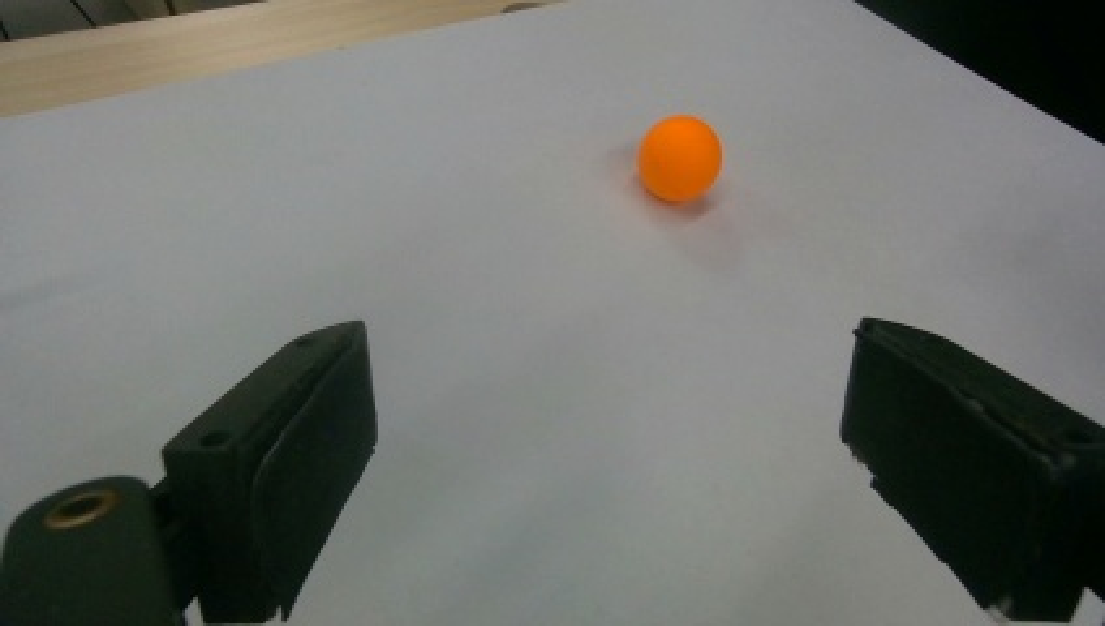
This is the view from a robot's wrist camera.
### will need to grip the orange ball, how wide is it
1.5 in

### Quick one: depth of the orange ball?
10.2 in

